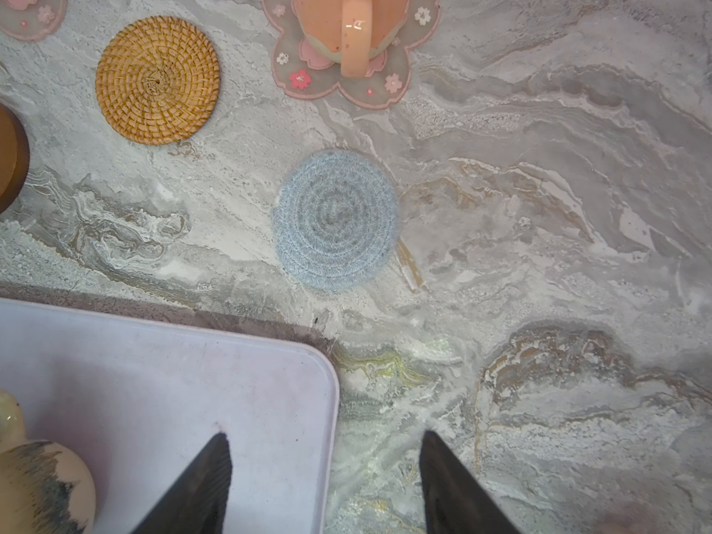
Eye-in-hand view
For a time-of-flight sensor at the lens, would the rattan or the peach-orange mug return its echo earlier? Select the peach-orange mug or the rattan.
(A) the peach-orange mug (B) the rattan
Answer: A
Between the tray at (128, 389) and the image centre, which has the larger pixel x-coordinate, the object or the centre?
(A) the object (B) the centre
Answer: B
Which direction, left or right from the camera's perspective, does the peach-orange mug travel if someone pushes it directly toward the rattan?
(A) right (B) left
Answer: B
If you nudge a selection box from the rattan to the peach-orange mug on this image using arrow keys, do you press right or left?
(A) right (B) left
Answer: A
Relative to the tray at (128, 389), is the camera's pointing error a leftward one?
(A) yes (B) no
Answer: B
